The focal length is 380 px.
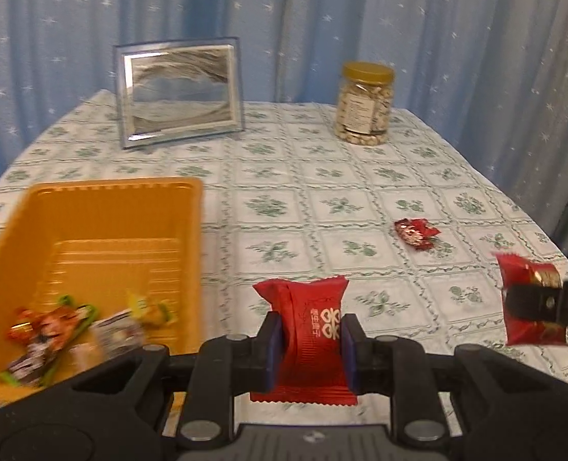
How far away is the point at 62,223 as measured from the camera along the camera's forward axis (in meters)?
0.394

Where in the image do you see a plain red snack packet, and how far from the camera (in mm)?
[310,314], 148 mm

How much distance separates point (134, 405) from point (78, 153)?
634mm

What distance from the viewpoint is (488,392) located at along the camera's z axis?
0.220 ft

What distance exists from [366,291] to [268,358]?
11.63 inches

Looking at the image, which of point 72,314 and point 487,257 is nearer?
point 72,314

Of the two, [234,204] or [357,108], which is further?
[357,108]

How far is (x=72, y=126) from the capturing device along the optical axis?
2.202ft

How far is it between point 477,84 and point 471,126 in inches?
5.13

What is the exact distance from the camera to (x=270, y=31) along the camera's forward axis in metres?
0.768

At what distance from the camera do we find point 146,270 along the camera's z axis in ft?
1.256

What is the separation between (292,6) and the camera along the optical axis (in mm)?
752

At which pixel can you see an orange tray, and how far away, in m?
(66, 212), 0.390 m

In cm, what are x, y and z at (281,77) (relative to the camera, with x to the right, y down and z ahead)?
(-0.9, -35.9, 85.0)

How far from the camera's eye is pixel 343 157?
0.628 metres

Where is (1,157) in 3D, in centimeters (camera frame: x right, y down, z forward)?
(-82.6, -20.7, 87.2)

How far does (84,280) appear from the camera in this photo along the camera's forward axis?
1.182 feet

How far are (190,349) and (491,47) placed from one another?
1.076 m
